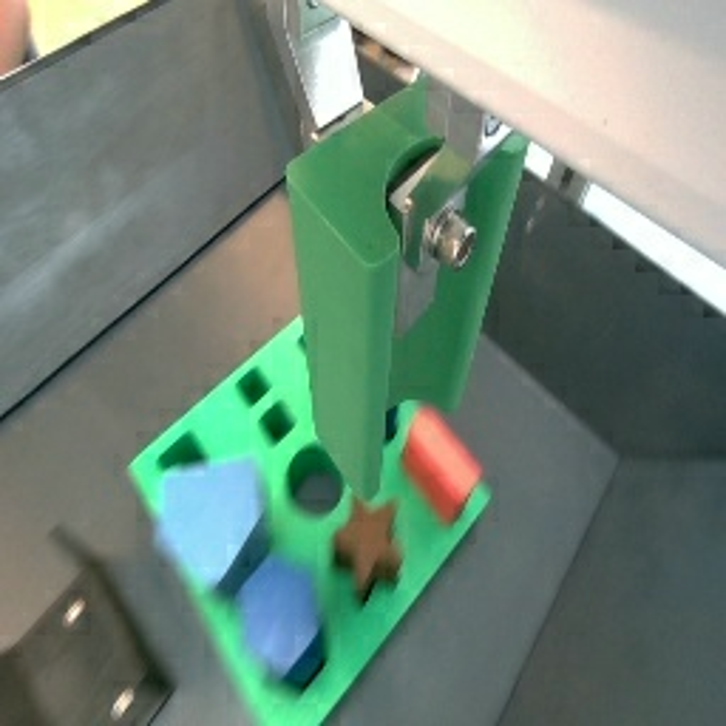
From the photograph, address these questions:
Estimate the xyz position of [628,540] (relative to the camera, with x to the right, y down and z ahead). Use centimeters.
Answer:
(24.6, 12.0, 39.5)

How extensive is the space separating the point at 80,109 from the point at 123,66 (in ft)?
0.204

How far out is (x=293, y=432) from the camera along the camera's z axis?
1.350 ft

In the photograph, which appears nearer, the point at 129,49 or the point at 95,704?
the point at 95,704

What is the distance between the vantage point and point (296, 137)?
0.609 meters

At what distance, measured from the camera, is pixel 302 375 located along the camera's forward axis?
43.6 centimetres

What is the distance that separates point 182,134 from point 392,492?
0.417 meters

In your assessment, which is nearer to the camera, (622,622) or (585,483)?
(622,622)

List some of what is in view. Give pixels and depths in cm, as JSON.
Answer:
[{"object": "board", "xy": [185, 452], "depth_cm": 42.3}]

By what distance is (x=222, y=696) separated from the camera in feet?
1.200

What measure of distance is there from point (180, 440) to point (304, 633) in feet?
0.713

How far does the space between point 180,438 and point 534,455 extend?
13.95 inches

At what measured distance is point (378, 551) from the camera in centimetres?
32.0

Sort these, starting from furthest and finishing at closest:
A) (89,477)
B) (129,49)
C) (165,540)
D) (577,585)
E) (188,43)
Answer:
(188,43) → (129,49) → (89,477) → (577,585) → (165,540)

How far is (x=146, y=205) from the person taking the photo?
0.524m

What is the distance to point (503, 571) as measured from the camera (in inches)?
16.25

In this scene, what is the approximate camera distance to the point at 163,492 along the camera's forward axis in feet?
0.922

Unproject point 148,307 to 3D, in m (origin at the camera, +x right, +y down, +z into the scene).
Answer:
(-0.246, -0.050, 0.526)
